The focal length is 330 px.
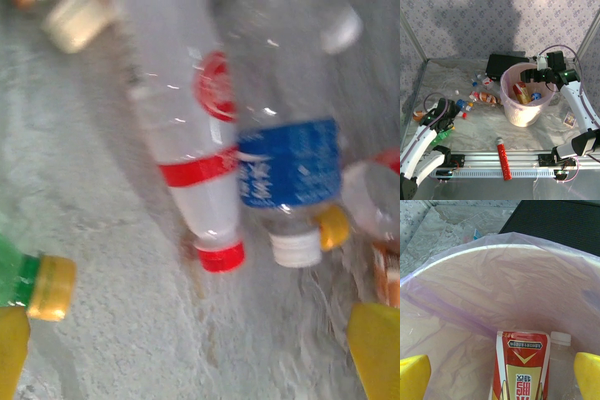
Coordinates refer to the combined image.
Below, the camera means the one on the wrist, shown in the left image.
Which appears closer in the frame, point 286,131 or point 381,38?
point 286,131

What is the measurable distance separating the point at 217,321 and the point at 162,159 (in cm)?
12.6

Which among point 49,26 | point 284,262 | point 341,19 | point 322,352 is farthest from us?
point 322,352

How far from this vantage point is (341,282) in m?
0.289

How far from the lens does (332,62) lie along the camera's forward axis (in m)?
0.269

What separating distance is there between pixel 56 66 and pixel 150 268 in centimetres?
13.3

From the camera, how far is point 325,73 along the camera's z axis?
0.876 ft

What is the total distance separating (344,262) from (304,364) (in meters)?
0.093

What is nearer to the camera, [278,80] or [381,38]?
[278,80]

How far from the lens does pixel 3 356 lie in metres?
0.079

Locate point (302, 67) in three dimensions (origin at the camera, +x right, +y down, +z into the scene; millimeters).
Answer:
(79, -102, 257)

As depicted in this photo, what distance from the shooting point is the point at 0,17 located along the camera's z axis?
0.165 m

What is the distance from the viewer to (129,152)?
0.200 meters

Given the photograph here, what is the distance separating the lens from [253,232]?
0.244 m

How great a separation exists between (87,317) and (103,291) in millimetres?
18

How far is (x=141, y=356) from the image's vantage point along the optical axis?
21.1 centimetres

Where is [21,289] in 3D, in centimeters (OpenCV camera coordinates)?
(-8.1, 4.1, 14.4)
